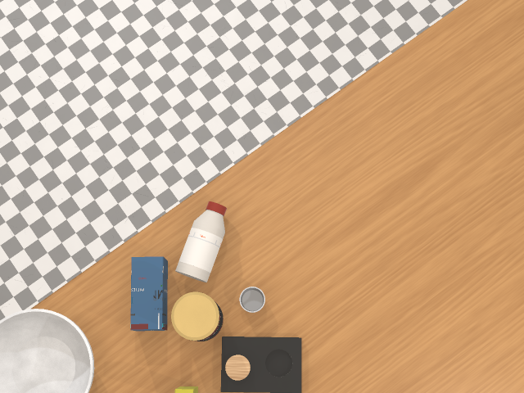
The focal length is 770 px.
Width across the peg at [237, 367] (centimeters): 3.7
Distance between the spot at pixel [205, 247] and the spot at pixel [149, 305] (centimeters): 11.8
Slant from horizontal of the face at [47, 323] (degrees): 48
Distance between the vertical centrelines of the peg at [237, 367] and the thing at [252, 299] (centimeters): 10.2
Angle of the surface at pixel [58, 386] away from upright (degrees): 90
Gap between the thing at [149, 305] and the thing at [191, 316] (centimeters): 1.9
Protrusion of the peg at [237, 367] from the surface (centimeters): 0.7
